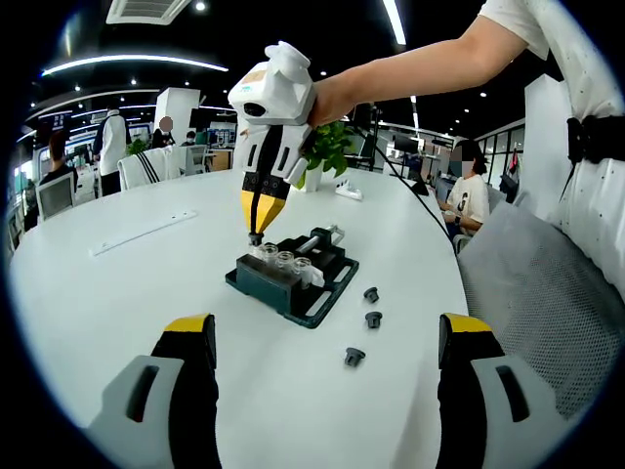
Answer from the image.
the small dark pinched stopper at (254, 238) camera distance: 0.23 m
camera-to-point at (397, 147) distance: 3.89 m
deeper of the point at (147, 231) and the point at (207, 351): the point at (147, 231)
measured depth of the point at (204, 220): 0.42 m
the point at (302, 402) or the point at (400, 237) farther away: the point at (400, 237)
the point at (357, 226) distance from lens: 0.49 m
